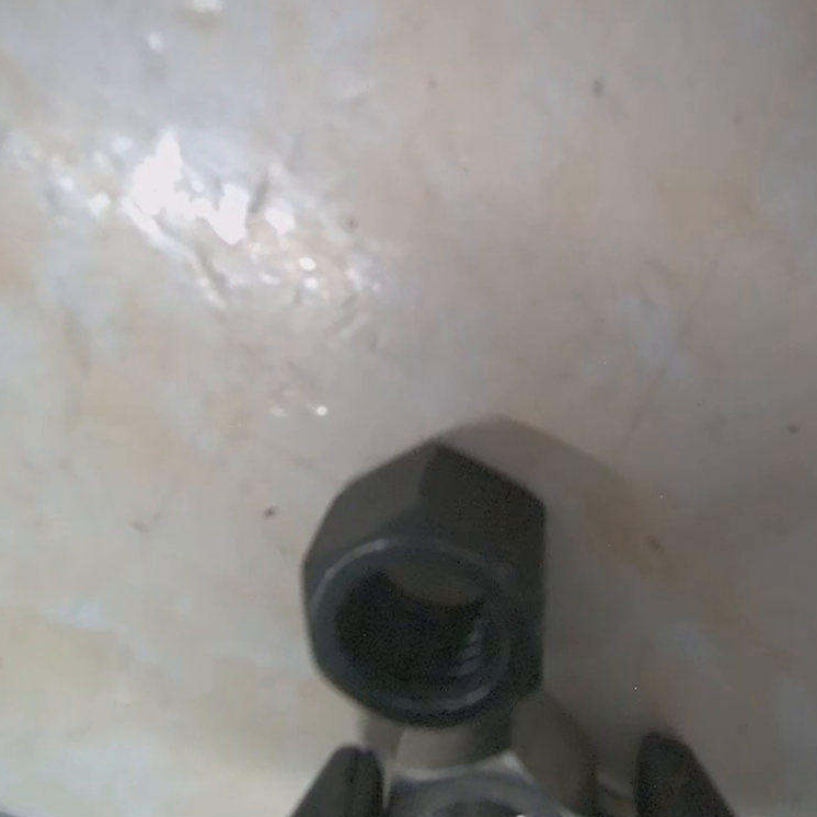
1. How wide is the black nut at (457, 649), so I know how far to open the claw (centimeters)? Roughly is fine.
Looks like 2 centimeters.
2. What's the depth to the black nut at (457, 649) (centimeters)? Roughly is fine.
Roughly 8 centimeters from the viewpoint.
